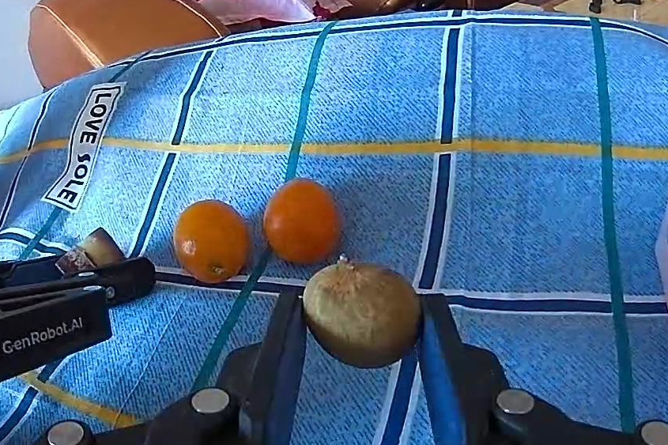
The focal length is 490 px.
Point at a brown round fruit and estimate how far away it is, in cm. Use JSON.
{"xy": [361, 310], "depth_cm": 10.8}
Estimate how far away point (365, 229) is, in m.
0.224
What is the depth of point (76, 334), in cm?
13.6
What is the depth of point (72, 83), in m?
0.334
